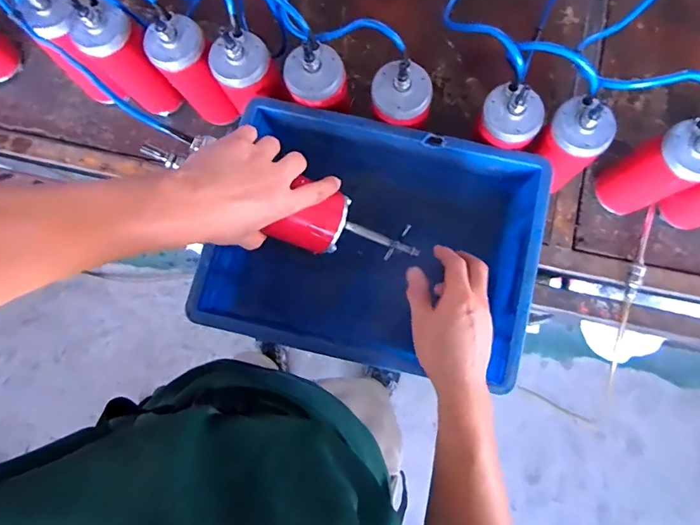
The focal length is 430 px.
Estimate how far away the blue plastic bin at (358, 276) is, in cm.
58.2
